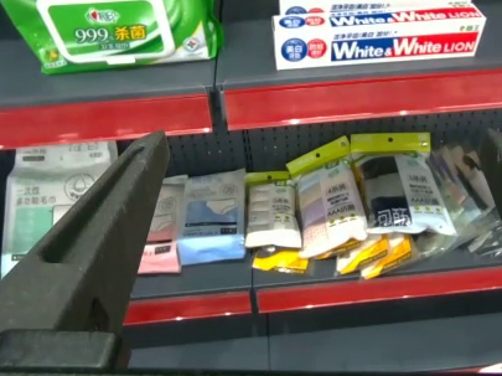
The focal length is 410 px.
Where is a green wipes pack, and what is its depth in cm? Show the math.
Location: (110, 9)
Edge pixels: (10, 17), (213, 2)
Span in the image = sqrt((213 - 10)^2 + (17 - 2)^2) = 204 px
True span: about 19.1 cm
Distance = focal length * true span / span in the image = 410 * 19.1 / 204 = 38.4 cm
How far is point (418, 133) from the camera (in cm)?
83.2
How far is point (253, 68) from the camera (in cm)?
42.8
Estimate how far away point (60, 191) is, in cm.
72.2
